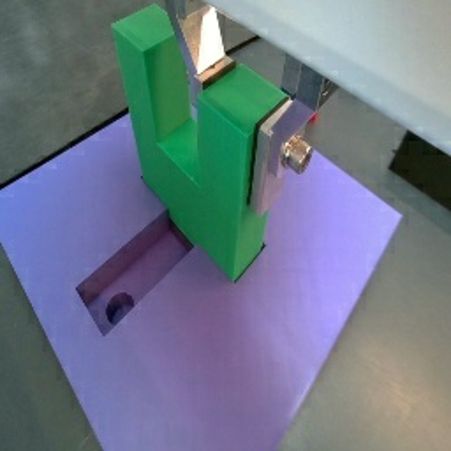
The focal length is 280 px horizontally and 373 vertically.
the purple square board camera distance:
6.1 inches
